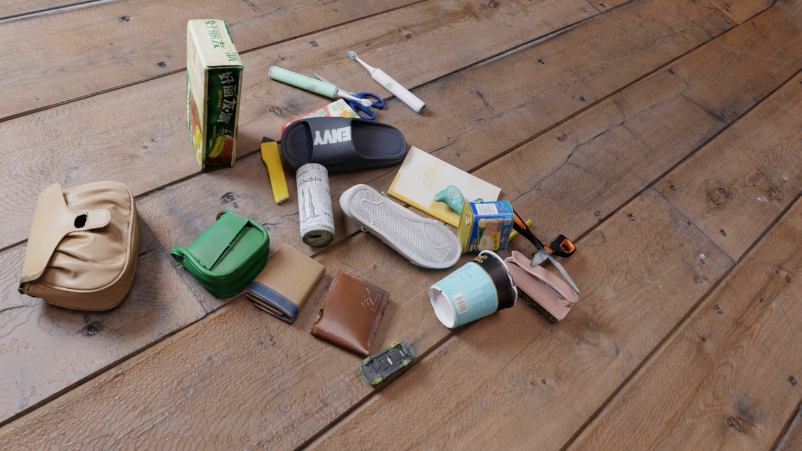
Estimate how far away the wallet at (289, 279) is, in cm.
93.0
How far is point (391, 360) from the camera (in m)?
0.88
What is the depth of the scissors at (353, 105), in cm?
122.5
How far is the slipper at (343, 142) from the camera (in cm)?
109.0
